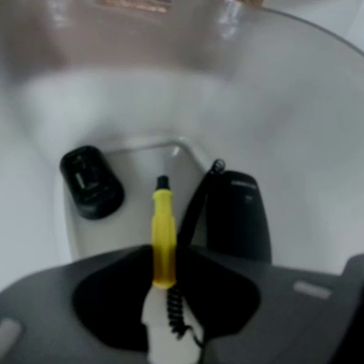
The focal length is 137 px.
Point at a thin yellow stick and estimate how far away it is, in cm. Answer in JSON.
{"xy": [162, 231], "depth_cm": 10.9}
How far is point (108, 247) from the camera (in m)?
0.133
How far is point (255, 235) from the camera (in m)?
0.107
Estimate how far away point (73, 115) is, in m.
0.146
